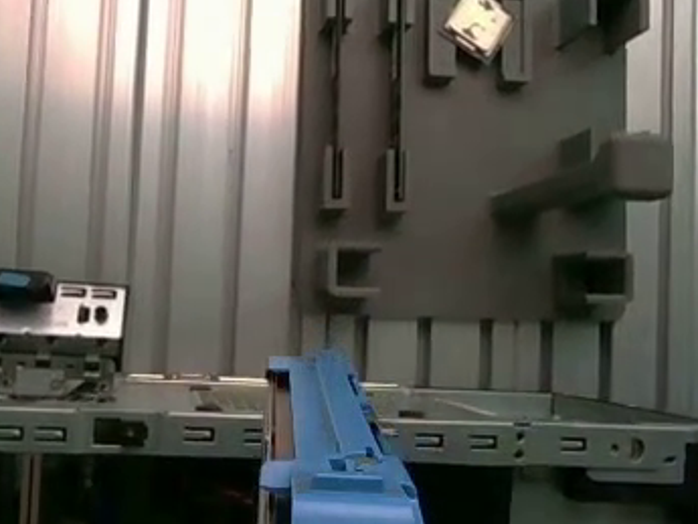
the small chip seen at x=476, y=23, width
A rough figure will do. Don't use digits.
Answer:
four centimetres
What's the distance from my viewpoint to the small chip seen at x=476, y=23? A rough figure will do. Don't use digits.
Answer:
forty-eight centimetres
